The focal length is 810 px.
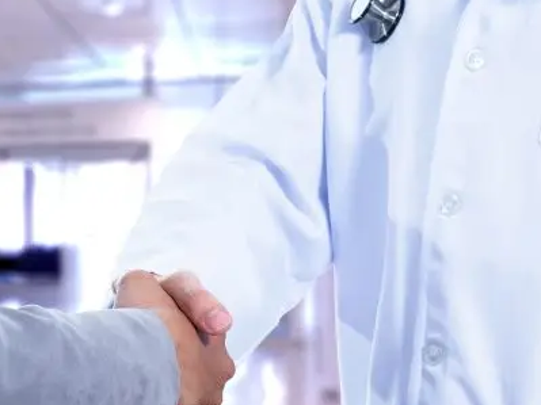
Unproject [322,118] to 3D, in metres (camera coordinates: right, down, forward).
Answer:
(0.06, -0.10, 1.00)

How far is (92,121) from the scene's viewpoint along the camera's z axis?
7.08 metres

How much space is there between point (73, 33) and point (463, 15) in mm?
5318

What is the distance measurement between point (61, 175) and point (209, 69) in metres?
5.86

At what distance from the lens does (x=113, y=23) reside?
5.50 metres

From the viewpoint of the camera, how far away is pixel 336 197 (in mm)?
974

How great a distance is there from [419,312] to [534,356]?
120 millimetres

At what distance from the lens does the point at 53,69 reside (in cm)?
729

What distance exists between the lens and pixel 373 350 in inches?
35.5

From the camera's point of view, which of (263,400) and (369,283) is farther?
(263,400)

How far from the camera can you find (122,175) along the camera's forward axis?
11.7 m

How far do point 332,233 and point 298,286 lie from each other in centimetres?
8

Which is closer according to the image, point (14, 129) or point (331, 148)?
point (331, 148)

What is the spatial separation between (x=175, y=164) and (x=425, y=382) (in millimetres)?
422

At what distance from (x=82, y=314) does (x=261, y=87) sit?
52cm

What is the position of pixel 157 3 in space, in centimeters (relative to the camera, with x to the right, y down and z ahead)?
(-70, -124, 502)

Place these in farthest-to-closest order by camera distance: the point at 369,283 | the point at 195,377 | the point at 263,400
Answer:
the point at 263,400 > the point at 369,283 > the point at 195,377

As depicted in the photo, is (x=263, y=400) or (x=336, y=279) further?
(x=263, y=400)

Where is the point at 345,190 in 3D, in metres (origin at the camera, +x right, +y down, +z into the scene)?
(0.09, -0.01, 0.96)

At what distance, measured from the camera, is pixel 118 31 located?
5760mm

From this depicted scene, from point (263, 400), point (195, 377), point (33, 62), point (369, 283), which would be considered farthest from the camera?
point (33, 62)

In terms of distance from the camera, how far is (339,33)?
976mm

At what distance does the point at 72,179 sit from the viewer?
41.0 feet
